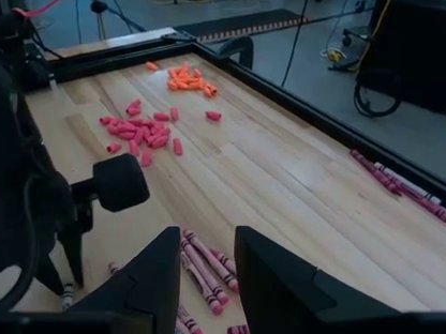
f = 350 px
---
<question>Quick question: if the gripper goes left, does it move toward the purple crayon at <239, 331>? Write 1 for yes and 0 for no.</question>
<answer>0</answer>
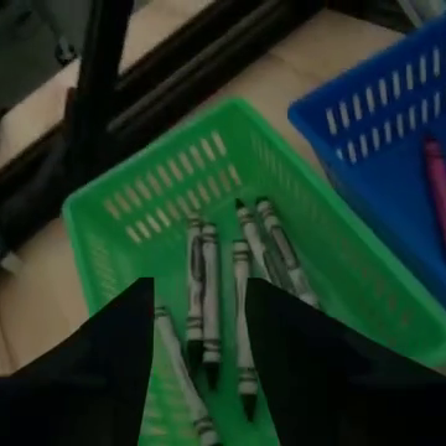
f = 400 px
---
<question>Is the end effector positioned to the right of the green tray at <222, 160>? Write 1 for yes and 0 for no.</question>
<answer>0</answer>
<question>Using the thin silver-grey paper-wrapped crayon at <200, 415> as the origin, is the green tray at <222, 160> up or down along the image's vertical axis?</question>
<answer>Up.</answer>
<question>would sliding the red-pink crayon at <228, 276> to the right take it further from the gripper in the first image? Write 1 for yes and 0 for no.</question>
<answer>1</answer>
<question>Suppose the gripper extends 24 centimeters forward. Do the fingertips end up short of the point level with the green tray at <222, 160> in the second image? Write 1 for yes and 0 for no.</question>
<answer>0</answer>
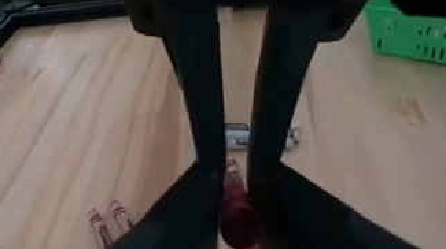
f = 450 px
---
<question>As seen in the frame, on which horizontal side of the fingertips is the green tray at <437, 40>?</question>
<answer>Right.</answer>
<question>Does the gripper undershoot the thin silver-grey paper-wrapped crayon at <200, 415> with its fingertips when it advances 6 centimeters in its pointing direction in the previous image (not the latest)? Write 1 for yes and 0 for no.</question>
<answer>0</answer>
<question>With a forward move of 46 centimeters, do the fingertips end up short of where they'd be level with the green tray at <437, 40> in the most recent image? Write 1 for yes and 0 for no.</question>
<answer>0</answer>
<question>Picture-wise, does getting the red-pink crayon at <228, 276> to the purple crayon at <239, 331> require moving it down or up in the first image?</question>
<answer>Down.</answer>
